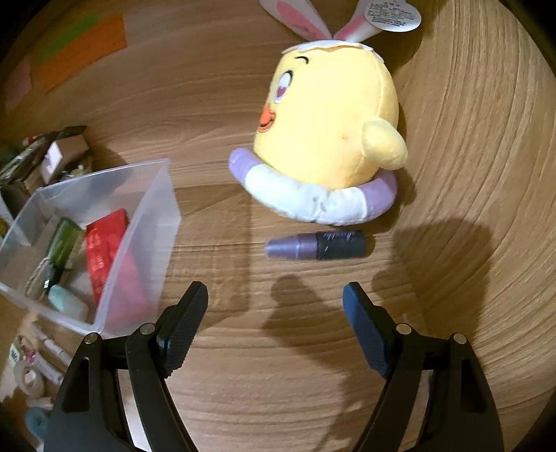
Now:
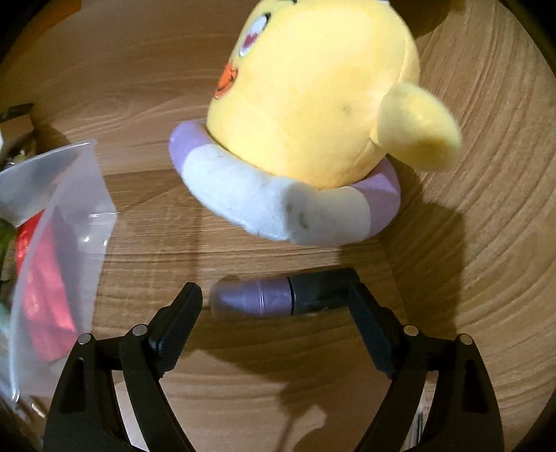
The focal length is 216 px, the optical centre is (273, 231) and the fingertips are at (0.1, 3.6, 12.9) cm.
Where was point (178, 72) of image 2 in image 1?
[222, 106]
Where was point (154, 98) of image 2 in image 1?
[203, 127]
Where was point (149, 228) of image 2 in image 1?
[209, 227]
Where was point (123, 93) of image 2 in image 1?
[174, 122]
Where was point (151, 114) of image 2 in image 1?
[201, 140]
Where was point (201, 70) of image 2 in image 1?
[239, 105]
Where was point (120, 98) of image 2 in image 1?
[172, 126]
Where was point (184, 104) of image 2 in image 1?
[229, 132]
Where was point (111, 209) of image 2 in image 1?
[177, 214]
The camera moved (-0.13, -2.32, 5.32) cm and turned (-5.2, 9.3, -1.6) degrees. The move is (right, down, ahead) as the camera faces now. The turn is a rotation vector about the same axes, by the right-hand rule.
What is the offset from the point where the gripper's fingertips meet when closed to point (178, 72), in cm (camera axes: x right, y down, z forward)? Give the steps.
Match in image 1: (222, 106)
Lens distortion: too large to triangulate
Estimated depth ≈ 16.1 cm
Right of the camera ≈ -9.8 cm
Down from the camera ≈ -16.4 cm
Offset = (right, down, depth) − fingertips = (-9.8, -16.4, 16.1) − (0.1, 3.6, 12.9) = (-9.9, -20.0, 3.2) cm
Between the fingers? no
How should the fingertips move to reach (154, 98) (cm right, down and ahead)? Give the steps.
Match in image 1: (203, 127)
Lens distortion: too large to triangulate
Estimated depth ≈ 17.7 cm
Right of the camera ≈ -13.2 cm
Down from the camera ≈ -14.7 cm
Offset = (right, down, depth) − fingertips = (-13.2, -14.7, 17.7) − (0.1, 3.6, 12.9) = (-13.3, -18.3, 4.8) cm
Between the fingers? no
